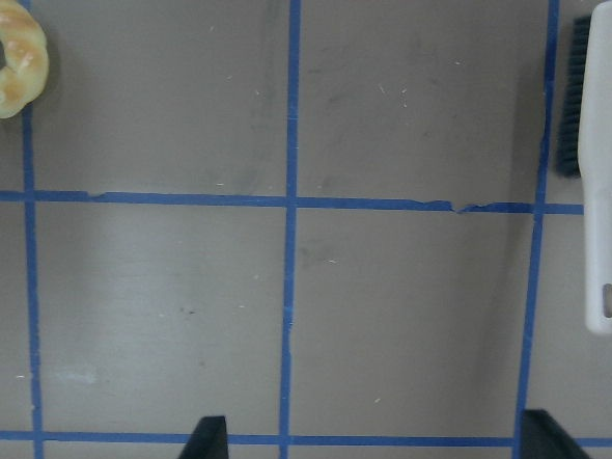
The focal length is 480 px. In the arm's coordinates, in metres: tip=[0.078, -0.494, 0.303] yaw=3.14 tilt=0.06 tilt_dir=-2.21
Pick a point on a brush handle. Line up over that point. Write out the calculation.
Brush handle: pixel (603, 286)
Going straight down, the gripper lands at: (339, 292)
Offset right in the image ≈ 0.214 m
Offset up in the image ≈ 0.010 m
Image right, in the arm's axes = (cos(yaw), sin(yaw)) = (cos(3.14), sin(3.14)) = (-1.000, 0.002)
Image up, in the arm's axes = (-sin(yaw), cos(yaw)) = (-0.002, -1.000)
Move = offset right * image right + offset up * image up = 0.214 * (-1.000, 0.002) + 0.010 * (-0.002, -1.000) = (-0.214, -0.010) m
Goal = tip + move = (0.078, -0.494) + (-0.214, -0.010) = (-0.136, -0.504) m
Distance to move = sqrt((-0.214)^2 + (-0.010)^2) = 0.214 m
Already lined up (within 0.02 m)? 0.214 >= 0.02, so no
